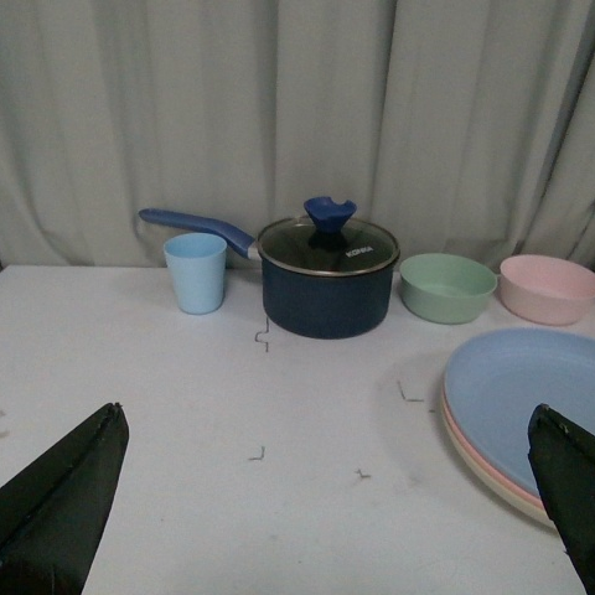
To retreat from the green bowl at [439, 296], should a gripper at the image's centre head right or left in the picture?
left
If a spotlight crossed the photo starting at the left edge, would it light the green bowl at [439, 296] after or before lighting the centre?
after
